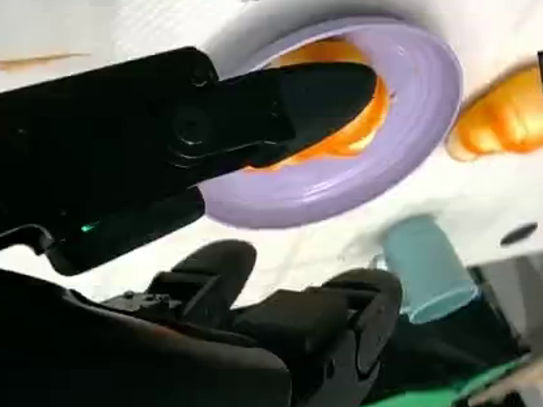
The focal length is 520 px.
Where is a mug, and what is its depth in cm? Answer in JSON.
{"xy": [425, 268], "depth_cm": 52.9}
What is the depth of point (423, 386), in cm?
98.8
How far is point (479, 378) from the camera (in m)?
1.086
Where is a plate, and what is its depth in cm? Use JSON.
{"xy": [411, 111], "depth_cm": 37.7}
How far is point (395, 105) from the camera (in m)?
0.367
